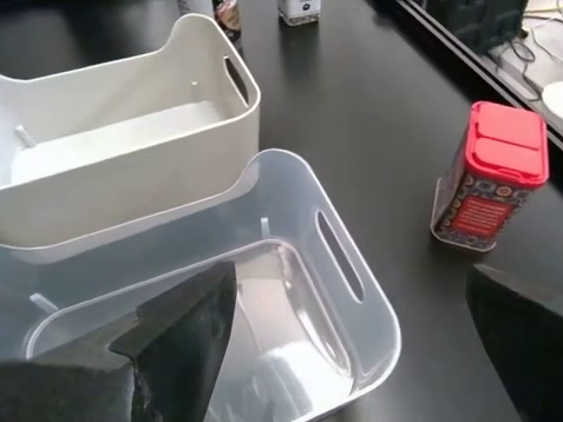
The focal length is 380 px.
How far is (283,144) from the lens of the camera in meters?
0.342

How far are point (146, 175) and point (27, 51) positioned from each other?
1.026 ft

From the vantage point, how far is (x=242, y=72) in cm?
27.3

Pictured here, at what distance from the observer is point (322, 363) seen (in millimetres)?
227

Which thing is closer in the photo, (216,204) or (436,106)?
(216,204)

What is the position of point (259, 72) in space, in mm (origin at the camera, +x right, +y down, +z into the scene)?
(-23, -146, 407)

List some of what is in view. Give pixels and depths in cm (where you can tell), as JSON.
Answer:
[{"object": "red-lidded spice box", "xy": [490, 176], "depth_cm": 21.0}, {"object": "white bin", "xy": [112, 129], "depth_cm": 35.2}, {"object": "clear bin", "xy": [289, 294]}, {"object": "black table", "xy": [407, 129], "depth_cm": 34.8}]

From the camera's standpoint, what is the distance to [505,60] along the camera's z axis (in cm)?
186.7

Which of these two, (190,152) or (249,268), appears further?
(249,268)

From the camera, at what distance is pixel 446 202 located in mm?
251

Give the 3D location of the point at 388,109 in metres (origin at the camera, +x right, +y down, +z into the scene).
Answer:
(0.106, -0.100, 0.366)

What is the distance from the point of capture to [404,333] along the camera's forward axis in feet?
0.770

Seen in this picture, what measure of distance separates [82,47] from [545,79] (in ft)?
6.764

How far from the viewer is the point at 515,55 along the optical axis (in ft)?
6.180

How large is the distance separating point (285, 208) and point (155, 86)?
7.07 inches

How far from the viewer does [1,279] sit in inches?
8.56

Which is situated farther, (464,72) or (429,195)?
(464,72)
